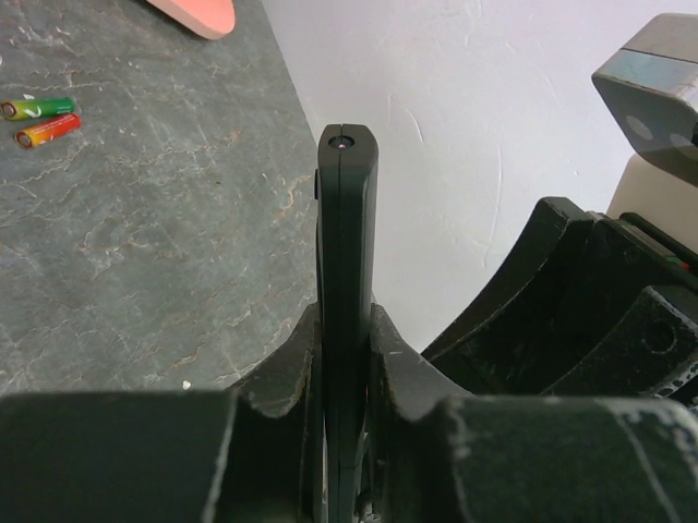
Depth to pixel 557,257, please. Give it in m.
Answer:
0.151
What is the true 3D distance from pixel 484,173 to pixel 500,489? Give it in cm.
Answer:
71.8
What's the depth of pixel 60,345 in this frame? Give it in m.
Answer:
0.222
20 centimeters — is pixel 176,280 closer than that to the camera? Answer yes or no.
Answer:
no
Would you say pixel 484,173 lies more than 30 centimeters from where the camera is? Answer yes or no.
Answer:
yes
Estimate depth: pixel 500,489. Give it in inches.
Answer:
1.2
